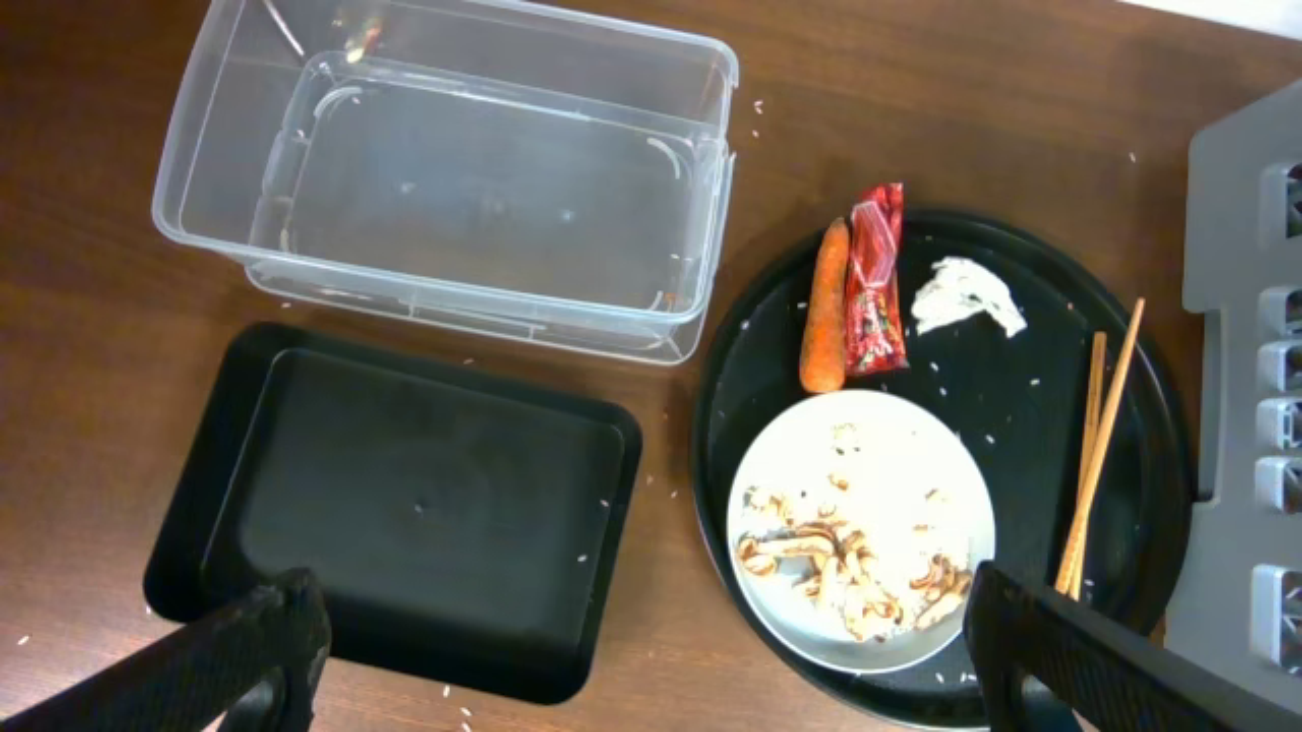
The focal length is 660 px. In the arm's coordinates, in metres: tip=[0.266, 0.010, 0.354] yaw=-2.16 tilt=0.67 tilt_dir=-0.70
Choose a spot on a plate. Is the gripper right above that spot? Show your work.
Plate: at (906, 460)
Spot straight below the gripper: (606, 526)
Gap right in the image: about 0.210 m
Gap up in the image: about 0.046 m
Image right, in the arm's axes = (cos(yaw), sin(yaw)) = (cos(-2.16), sin(-2.16)) = (-0.556, -0.831)
Image up, in the arm's axes = (-sin(yaw), cos(yaw)) = (0.831, -0.556)
Move = gap right * image right + gap up * image up = 0.210 * (-0.556, -0.831) + 0.046 * (0.831, -0.556) = (-0.079, -0.200) m
Target = tip + move = (0.266, 0.010) + (-0.079, -0.200) = (0.187, -0.190) m
Length of the move = sqrt((-0.079)^2 + (-0.200)^2) = 0.215 m
Lined up (within 0.02 m)? 0.215 >= 0.02, so no
